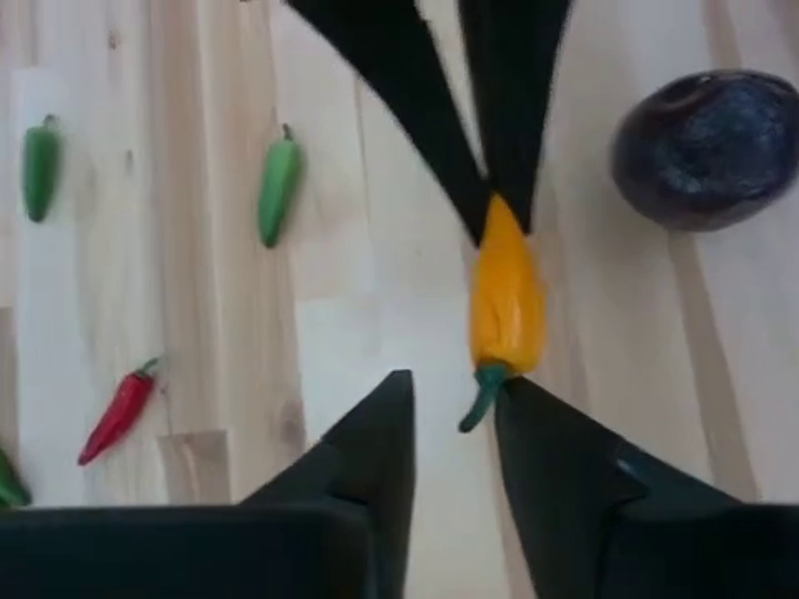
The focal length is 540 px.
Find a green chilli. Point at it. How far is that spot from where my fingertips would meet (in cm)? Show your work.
Where the fingertips would meet: pixel (454, 399), depth ~ 11.0 cm
Green chilli: pixel (42, 142), depth ~ 30.8 cm
Forward = object depth - fingertip depth = 30.8 - 11.0 = 19.8 cm
Right of the fingertips ~ -21.9 cm
Down from the fingertips ~ -11.3 cm
Total distance = sqrt(forward**2 + right**2 + down**2) = sqrt(19.8**2 + (-21.9)**2 + (-11.3)**2) = 31.6 cm
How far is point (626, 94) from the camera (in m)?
0.246
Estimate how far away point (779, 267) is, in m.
0.223
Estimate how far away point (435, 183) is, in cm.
26.2
